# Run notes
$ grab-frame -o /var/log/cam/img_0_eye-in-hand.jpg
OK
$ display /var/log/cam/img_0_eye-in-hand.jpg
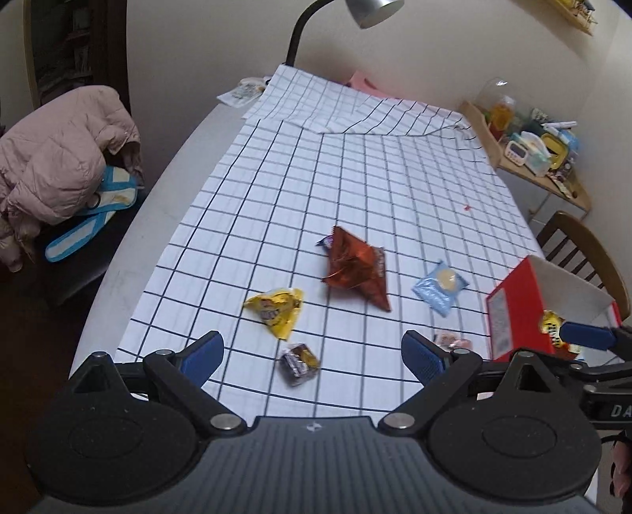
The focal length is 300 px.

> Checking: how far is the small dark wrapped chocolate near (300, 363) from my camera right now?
Approximately 0.273 metres
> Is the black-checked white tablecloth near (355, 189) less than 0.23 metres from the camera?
No
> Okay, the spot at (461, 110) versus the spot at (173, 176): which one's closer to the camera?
The spot at (173, 176)
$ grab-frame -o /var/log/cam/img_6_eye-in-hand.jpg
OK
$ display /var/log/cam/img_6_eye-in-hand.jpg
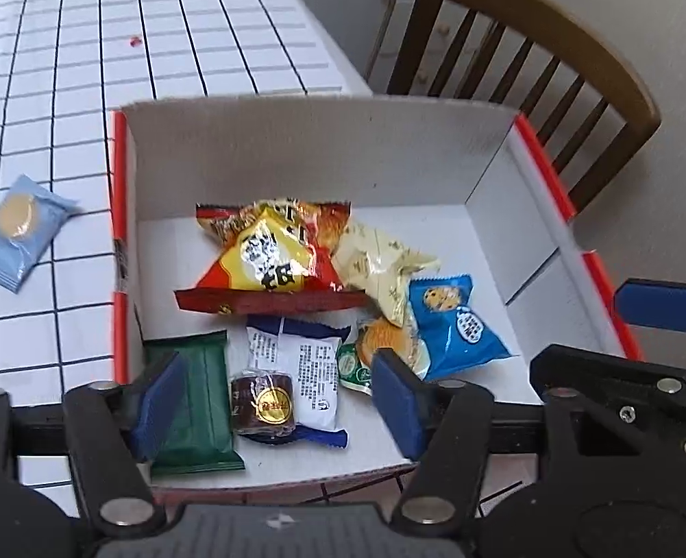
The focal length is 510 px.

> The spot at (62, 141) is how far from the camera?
Approximately 0.373 metres
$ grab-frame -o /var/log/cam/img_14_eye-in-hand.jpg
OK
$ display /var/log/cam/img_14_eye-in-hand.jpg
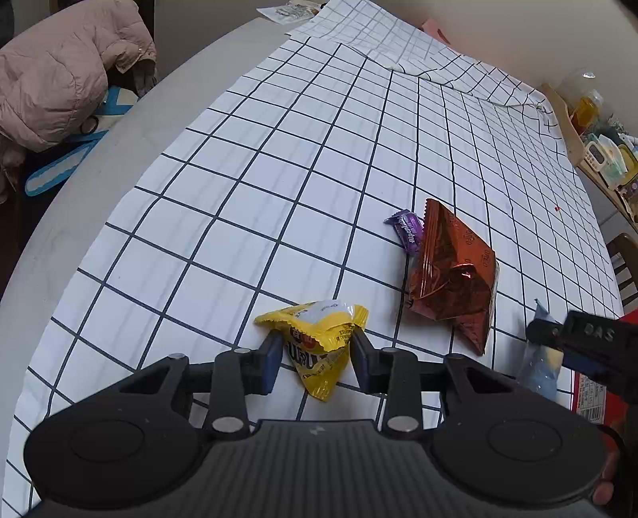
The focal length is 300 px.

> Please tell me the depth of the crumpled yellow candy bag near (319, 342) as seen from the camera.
Approximately 0.129 metres
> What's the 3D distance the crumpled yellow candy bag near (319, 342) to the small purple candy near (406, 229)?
Approximately 0.135 metres
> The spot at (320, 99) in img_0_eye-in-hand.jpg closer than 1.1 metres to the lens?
Yes
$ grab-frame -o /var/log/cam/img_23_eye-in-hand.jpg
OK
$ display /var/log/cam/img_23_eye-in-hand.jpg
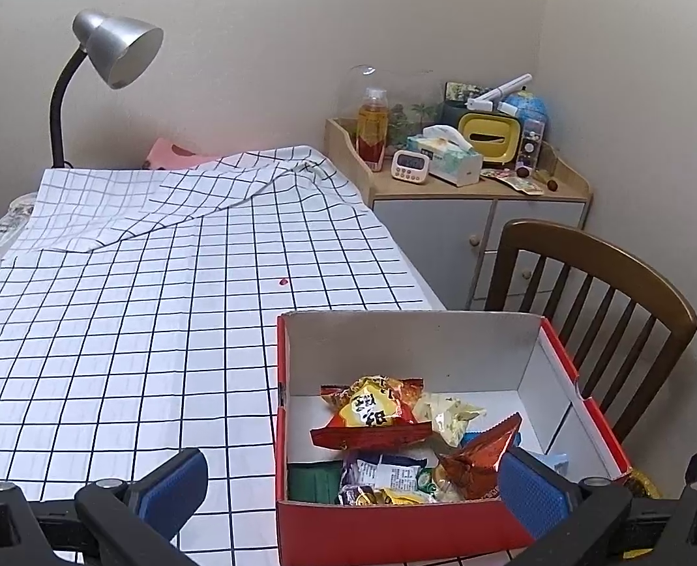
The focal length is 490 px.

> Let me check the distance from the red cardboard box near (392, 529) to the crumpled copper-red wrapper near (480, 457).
Approximately 0.096 metres
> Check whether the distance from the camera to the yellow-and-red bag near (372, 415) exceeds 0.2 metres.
Yes
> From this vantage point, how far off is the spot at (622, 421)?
Approximately 0.890 metres
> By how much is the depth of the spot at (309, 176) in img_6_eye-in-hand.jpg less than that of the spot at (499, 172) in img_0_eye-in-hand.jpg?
0.379 metres
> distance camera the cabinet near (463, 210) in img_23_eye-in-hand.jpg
Approximately 1.048 metres
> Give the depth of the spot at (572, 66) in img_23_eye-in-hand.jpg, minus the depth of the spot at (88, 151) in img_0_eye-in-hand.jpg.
0.534 metres
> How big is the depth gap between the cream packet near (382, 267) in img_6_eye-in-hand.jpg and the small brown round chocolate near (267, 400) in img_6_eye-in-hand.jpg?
Approximately 0.048 metres
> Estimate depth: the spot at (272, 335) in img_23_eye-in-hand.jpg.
Approximately 0.609 metres
